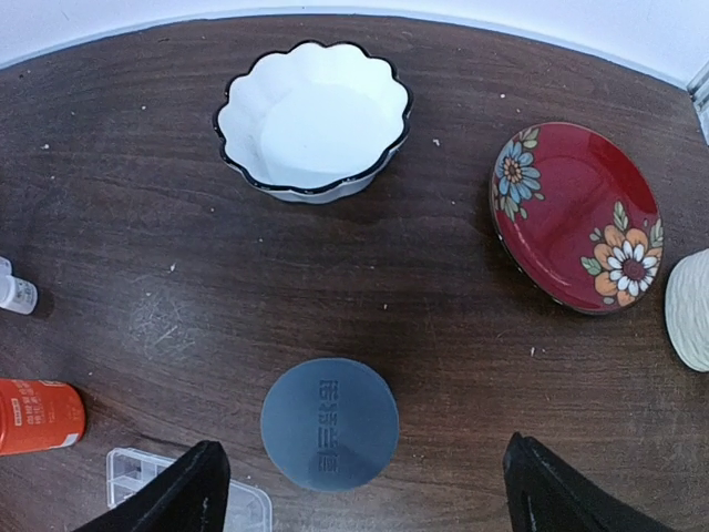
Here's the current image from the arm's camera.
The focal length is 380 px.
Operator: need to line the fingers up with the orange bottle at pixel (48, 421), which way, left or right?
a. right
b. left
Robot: b
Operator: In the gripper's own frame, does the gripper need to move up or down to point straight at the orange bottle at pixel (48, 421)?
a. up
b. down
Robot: b
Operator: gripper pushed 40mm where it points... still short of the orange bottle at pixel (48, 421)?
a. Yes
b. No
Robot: a
